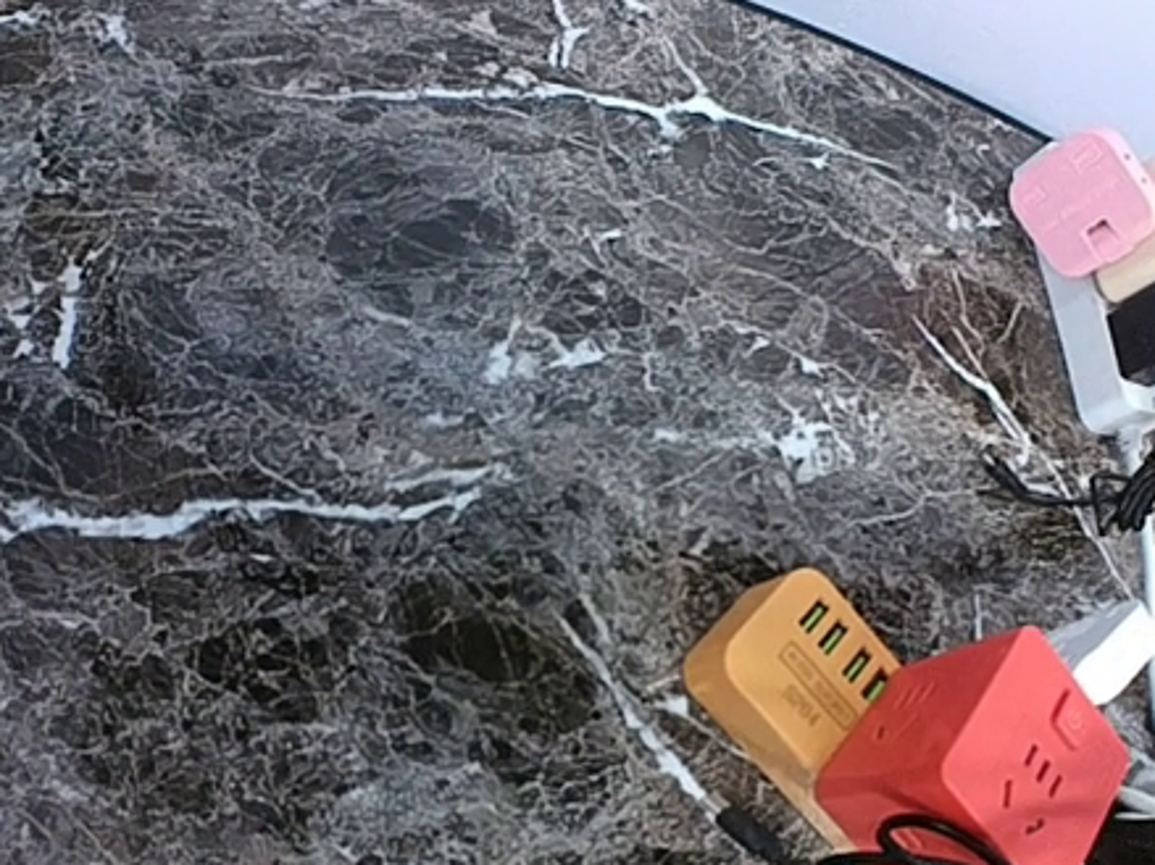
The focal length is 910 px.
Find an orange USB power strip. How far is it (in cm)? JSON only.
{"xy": [787, 674], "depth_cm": 26.2}
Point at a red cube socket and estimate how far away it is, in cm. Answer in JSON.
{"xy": [980, 740], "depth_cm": 21.7}
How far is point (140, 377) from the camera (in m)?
0.261
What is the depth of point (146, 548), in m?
0.248
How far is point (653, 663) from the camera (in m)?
0.289
